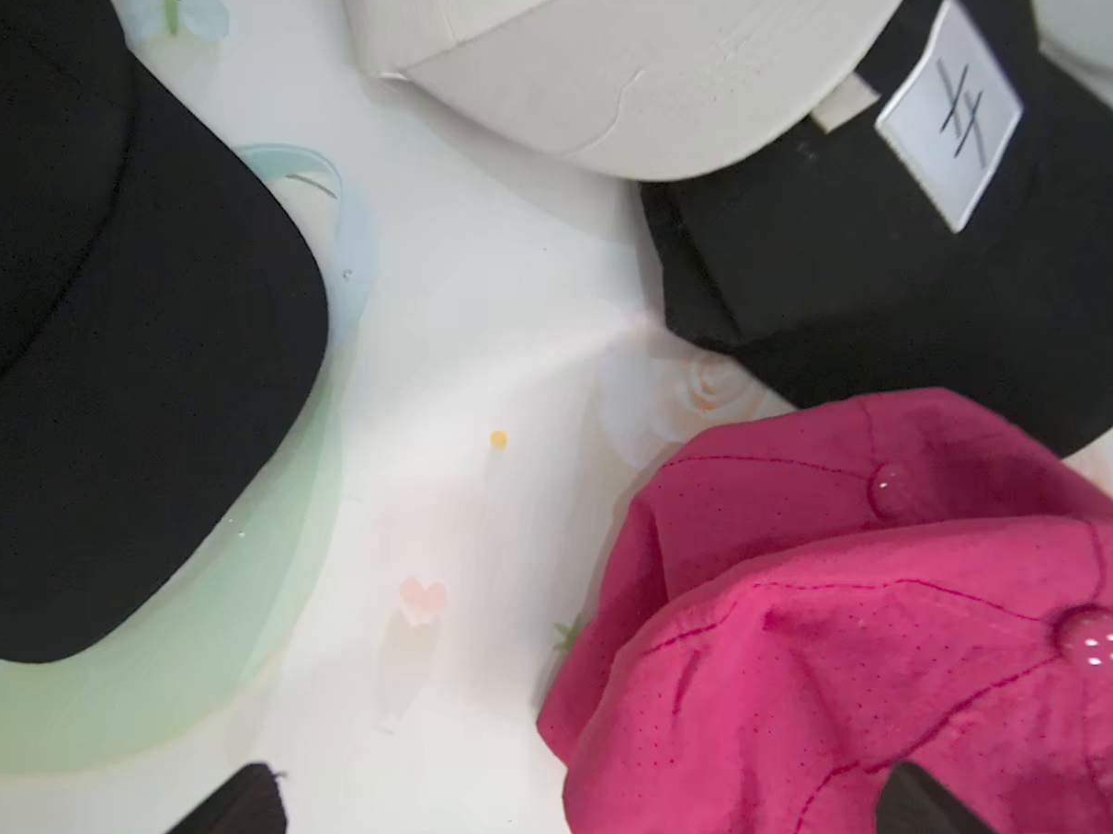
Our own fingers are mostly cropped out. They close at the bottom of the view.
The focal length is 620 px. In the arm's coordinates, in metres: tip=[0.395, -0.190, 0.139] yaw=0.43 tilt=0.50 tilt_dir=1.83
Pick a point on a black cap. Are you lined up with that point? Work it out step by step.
Black cap: at (1043, 309)
Where the gripper would land: (555, 603)
Error right in the picture ≈ 0.178 m
Error up in the picture ≈ 0.100 m
Picture right, in the arm's axes = (cos(yaw), sin(yaw)) = (cos(0.43), sin(0.43)) = (0.909, 0.417)
Picture up, in the arm's axes = (-sin(yaw), cos(yaw)) = (-0.417, 0.909)
Move = error right × picture right + error up × picture up = 0.178 × (0.909, 0.417) + 0.100 × (-0.417, 0.909) = (0.120, 0.165) m
Target = tip + move = (0.395, -0.190) + (0.120, 0.165) = (0.515, -0.025) m
Distance to move = √(0.120² + 0.165²) = 0.204 m
Lined up (within 0.02 m)? 0.204 ≥ 0.02, so no
